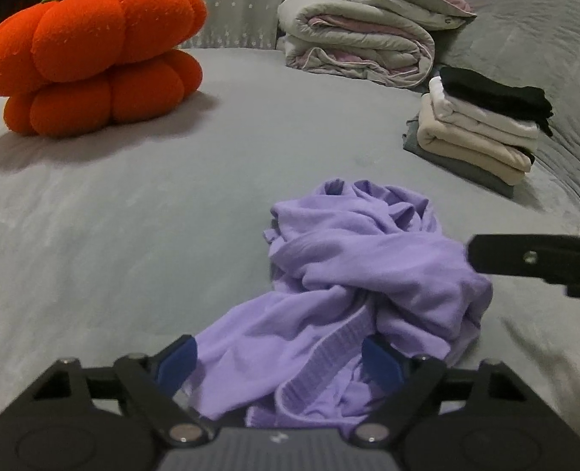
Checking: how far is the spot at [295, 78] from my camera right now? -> 81.5 cm
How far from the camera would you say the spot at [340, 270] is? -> 17.1 cm
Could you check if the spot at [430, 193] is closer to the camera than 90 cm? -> yes
